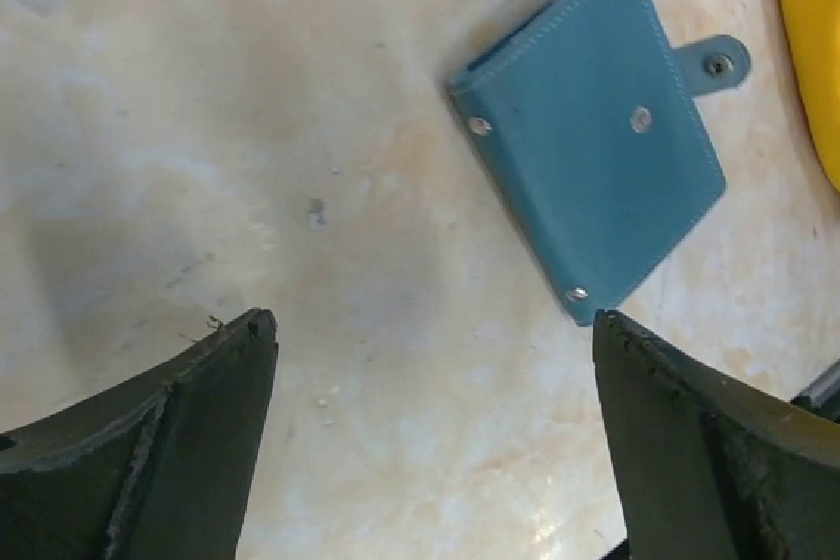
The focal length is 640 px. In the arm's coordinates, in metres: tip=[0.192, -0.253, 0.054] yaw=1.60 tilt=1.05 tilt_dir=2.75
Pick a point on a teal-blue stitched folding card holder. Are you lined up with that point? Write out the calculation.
Teal-blue stitched folding card holder: pixel (572, 96)
Where the gripper would land if it went straight down: (343, 315)
Gap right in the image ≈ 0.069 m
Gap up in the image ≈ 0.070 m
Image right, in the arm's axes = (cos(yaw), sin(yaw)) = (cos(1.60), sin(1.60)) = (-0.029, 1.000)
Image up, in the arm's axes = (-sin(yaw), cos(yaw)) = (-1.000, -0.029)
Move = gap right × image right + gap up × image up = 0.069 × (-0.029, 1.000) + 0.070 × (-1.000, -0.029) = (-0.072, 0.067) m
Target = tip + move = (0.192, -0.253) + (-0.072, 0.067) = (0.120, -0.186) m
Distance to move = √((-0.072)² + 0.067²) = 0.098 m
Lined up (within 0.02 m)? 0.098 ≥ 0.02, so no
